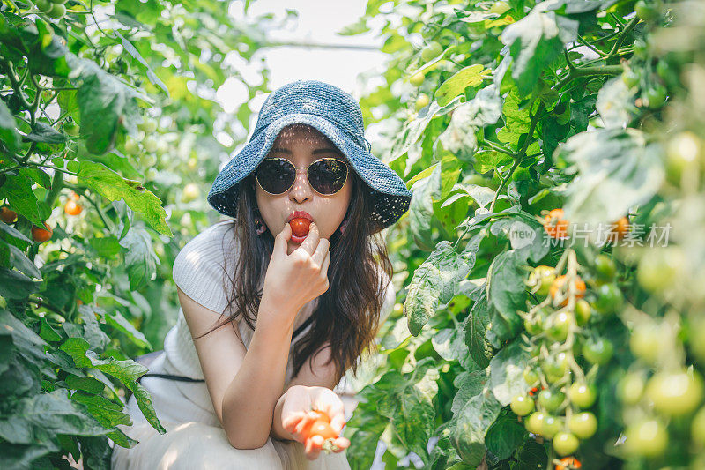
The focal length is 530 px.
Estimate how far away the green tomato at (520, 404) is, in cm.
64.8
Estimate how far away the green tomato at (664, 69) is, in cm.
50.2
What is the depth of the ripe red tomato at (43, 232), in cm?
117.3
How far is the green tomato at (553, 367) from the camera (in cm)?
58.1
